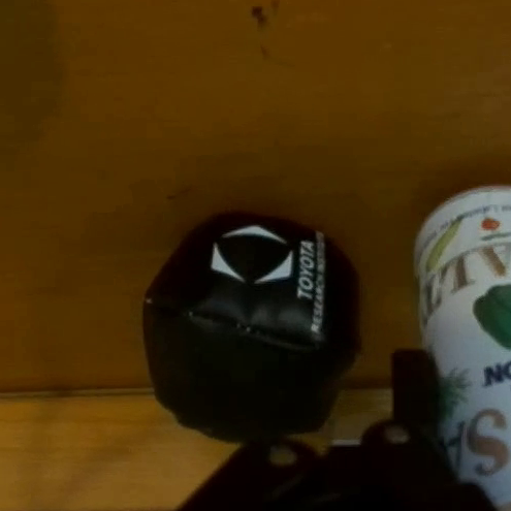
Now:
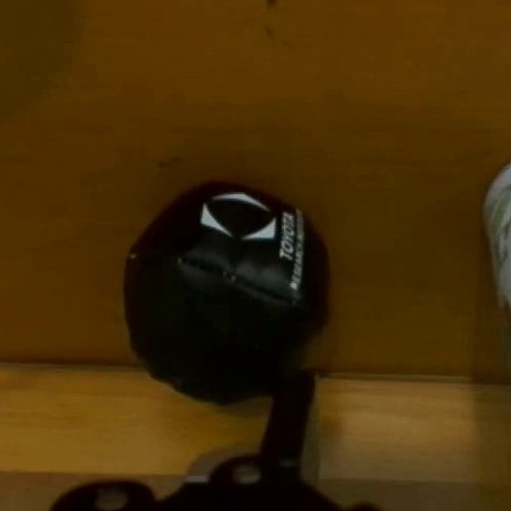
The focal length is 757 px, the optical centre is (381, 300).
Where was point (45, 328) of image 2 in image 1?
[81, 360]
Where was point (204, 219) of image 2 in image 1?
[215, 263]
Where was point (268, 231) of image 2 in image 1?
[285, 269]
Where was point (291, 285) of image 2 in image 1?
[312, 327]
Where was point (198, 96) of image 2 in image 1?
[197, 125]
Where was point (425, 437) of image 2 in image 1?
hidden
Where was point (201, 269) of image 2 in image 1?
[214, 322]
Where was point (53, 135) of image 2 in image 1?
[53, 178]
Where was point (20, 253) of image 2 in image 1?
[42, 293]
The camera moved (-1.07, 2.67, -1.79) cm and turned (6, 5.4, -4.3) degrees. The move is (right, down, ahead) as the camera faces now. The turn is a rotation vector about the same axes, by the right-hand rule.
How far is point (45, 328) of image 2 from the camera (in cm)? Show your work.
Same point in image 1: (81, 360)
Lens distortion: small
Without the rotation = (81, 360) rotated by (-6, -5.4, 4.3) degrees = (-17, 418)
Disparity in y = 418 - 328 = 90 px
Pixels from centre = 418 - 300 = 118 px
Depth = (focal length * move down - pixels from centre * move ahead) / disparity = (757 * 2.67 - 118 * (-1.79)) / 90 = (2021.19 - (-211.22)) / 90 = 2232.41 / 90 = 24.8 cm
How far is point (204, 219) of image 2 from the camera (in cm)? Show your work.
Same point in image 1: (215, 263)
Lens distortion: small
Without the rotation = (215, 263) rotated by (-6, -5.4, 4.3) degrees = (139, 327)
Disparity in y = 327 - 219 = 108 px
Pixels from centre = 327 - 300 = 27 px
Depth = (focal length * move down - pixels from centre * move ahead) / disparity = (757 * 2.67 - 27 * (-1.79)) / 108 = (2021.19 - (-48.33)) / 108 = 2069.52 / 108 = 19.2 cm
